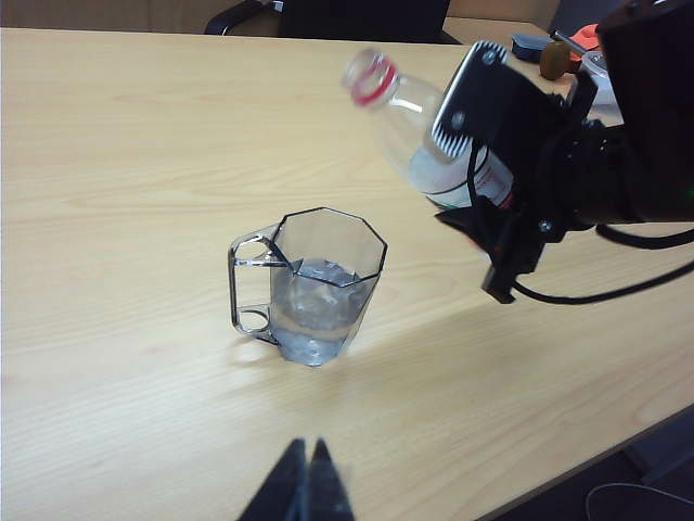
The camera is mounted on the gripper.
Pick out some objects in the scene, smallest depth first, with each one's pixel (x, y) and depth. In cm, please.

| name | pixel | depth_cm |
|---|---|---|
| clear glass mug | [325, 264] | 38.9 |
| brown kiwi fruit | [555, 56] | 97.0 |
| black office chair | [392, 21] | 129.5 |

